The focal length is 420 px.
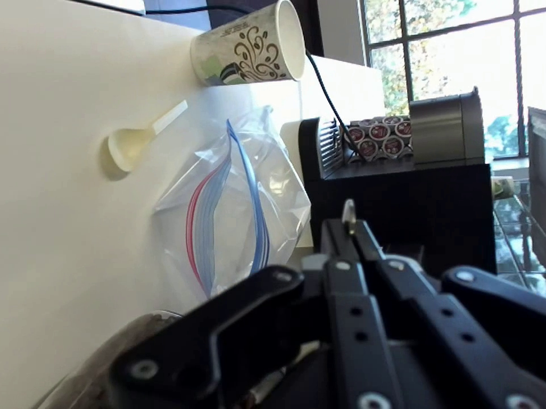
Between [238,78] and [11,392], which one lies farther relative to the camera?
[238,78]

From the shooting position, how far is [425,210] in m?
0.763

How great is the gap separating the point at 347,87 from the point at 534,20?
10.549 feet

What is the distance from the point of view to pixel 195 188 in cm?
40.5

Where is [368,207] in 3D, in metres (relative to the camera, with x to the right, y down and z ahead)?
(0.182, 0.006, 0.797)

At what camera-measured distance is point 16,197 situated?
26.8 cm

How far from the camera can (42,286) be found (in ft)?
0.918

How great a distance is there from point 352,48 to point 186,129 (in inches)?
154.35

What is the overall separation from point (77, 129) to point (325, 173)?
0.588m

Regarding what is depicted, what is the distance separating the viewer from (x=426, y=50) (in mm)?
3928

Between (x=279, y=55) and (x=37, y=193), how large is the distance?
26.7cm

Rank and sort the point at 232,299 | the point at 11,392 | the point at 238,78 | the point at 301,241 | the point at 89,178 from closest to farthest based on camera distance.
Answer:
1. the point at 232,299
2. the point at 11,392
3. the point at 89,178
4. the point at 238,78
5. the point at 301,241

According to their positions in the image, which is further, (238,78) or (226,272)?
(238,78)

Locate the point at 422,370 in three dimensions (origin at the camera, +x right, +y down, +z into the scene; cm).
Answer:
(3.1, 3.5, 8.8)

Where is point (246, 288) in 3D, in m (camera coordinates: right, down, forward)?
(-0.007, 0.023, 0.114)

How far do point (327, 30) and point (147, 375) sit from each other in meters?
4.348

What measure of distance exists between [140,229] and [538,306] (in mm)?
324

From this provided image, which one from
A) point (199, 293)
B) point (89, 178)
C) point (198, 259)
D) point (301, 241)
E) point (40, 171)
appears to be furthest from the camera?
point (301, 241)

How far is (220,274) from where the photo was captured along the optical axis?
370 mm

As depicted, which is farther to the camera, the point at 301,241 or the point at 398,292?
the point at 301,241

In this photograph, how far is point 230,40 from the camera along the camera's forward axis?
17.62 inches

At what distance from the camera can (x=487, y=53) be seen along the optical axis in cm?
374.3

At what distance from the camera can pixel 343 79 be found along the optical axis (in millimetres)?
1228
